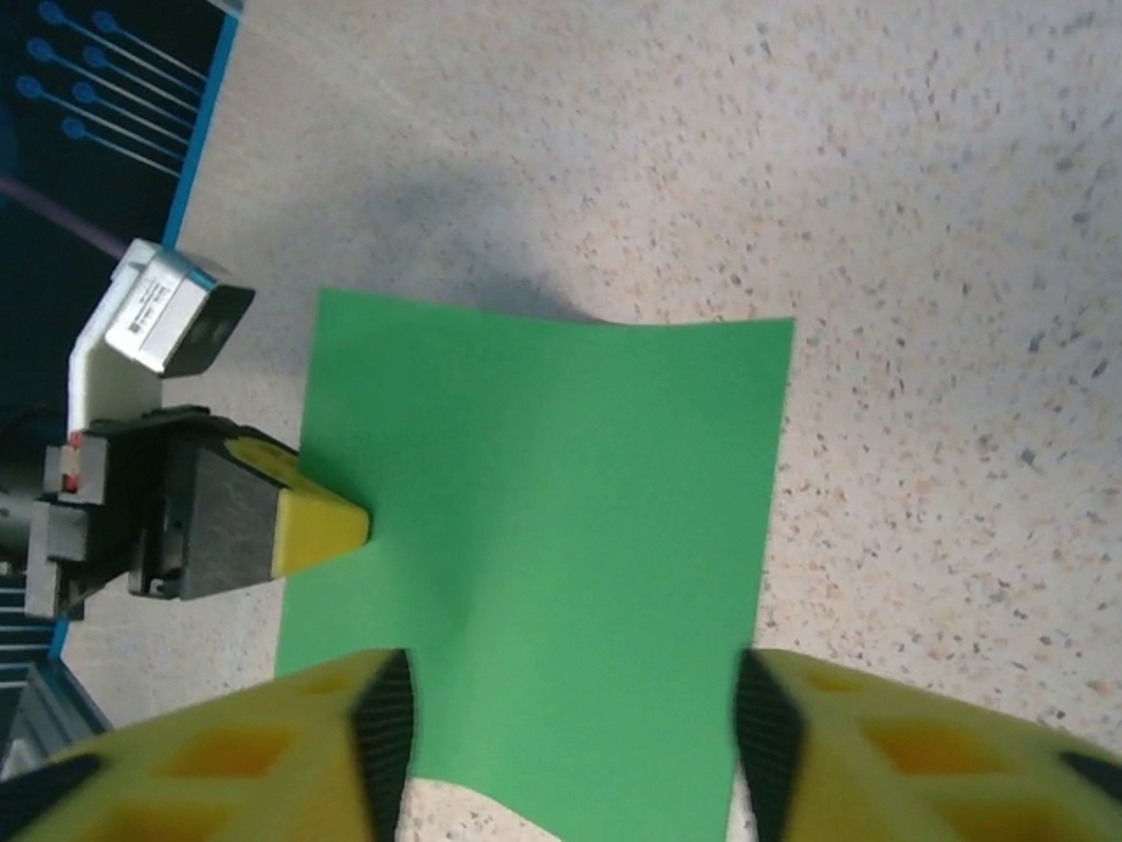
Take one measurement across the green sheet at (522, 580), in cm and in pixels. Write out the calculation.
Real span ≈ 19.1 cm
Edges: (495, 797), (554, 324)
Span in pixels = √((554 − 495)² + (797 − 324)²) = 477 px
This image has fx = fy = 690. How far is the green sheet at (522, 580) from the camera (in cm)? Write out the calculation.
Depth = focal length × real span / span in pixels = 690 × 19.1 / 477 = 27.6 cm
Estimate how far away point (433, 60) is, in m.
0.426
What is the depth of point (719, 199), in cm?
26.6
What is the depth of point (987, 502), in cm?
18.7
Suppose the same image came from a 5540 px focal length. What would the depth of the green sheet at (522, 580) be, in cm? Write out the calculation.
Depth = focal length × real span / span in pixels = 5540 × 19.1 / 477 = 221.8 cm
